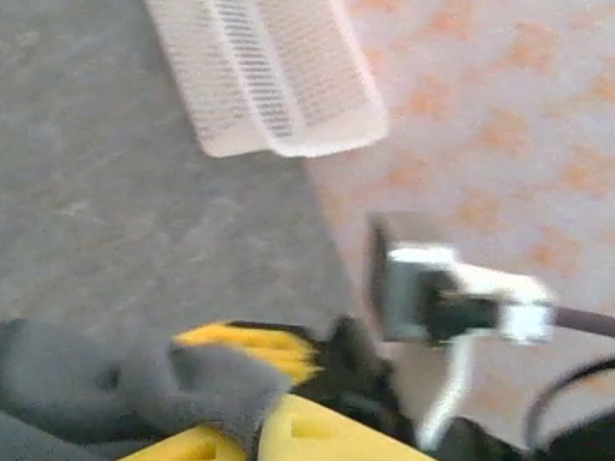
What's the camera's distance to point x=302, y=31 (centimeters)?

82.4 cm.

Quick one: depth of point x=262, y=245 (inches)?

Roughly 28.1 in.

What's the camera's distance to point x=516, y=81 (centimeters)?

Roughly 73.7 cm from the viewpoint.

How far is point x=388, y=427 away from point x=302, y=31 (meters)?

They're about 0.653 m apart.

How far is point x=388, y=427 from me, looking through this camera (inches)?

Looks like 10.0 in.

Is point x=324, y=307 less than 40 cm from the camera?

No.

